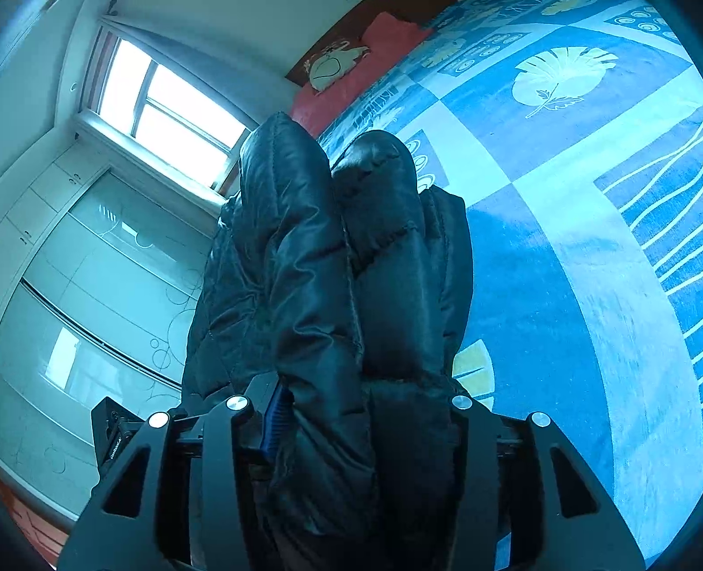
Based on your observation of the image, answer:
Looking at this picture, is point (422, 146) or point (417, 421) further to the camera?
point (422, 146)

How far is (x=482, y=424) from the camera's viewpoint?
65mm

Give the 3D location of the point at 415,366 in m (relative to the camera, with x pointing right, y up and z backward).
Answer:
(0.022, -0.027, -0.088)

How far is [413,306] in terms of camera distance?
93mm

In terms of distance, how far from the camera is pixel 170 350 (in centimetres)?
170.0

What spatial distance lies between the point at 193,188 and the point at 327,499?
2.314 m

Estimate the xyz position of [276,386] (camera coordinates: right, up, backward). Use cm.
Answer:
(-2.7, -3.6, -9.0)

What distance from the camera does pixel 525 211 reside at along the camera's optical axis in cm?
13.2

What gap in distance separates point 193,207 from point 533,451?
2514mm

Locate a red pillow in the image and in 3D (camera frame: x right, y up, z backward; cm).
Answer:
(333, 105), at (-7.9, 79.0, -100.7)

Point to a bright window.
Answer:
(164, 105)

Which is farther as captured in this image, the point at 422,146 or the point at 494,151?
the point at 422,146

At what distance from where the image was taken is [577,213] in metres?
0.102

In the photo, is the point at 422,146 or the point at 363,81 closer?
the point at 422,146

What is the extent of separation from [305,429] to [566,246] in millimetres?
139

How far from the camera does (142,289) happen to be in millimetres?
1701

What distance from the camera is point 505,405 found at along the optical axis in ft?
0.326

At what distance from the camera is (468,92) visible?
9.78 inches

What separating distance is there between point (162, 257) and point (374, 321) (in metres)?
2.449
